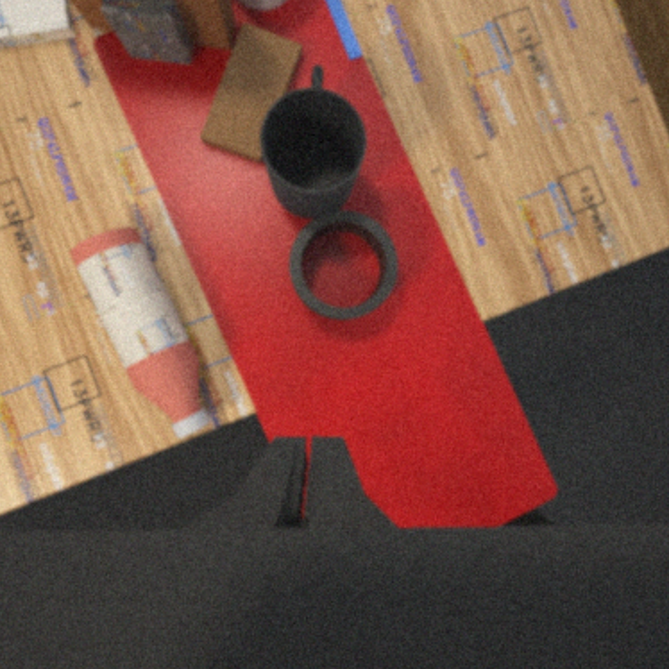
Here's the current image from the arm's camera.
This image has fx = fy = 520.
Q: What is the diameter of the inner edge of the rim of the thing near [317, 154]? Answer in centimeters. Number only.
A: 7.9
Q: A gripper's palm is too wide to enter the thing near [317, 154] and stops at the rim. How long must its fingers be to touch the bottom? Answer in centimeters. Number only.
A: 10.4
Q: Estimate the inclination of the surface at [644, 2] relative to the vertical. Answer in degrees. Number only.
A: 0
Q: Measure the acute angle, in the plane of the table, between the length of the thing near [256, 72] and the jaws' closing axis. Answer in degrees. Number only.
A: 71
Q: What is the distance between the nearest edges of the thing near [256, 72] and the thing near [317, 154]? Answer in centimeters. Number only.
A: 1.0
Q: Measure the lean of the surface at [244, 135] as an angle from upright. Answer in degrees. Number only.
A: 90
